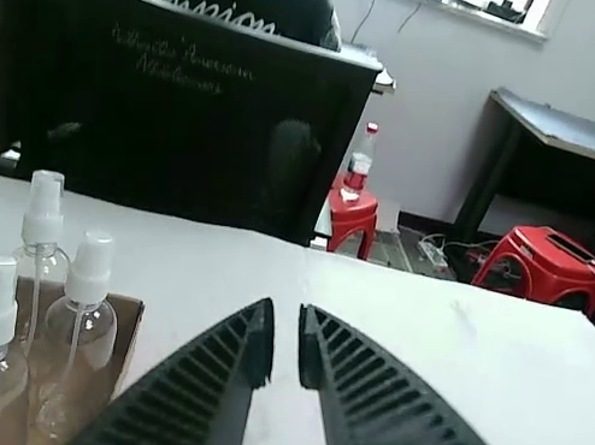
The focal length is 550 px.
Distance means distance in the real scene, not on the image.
### Say how far pixel (360,37) is from pixel (524,189).
roughly 0.91 m

### Say how far pixel (423,245) is from pixel (459,138).
roughly 0.49 m

### Say how far pixel (473,124) is from pixel (581,182).
roughly 0.48 m

### Which one is closer up, pixel (300,212) or pixel (423,245)?
pixel (300,212)

### Say the depth of pixel (459,138).
roughly 2.38 m

### Range to pixel (473,124)?
roughly 2.34 m

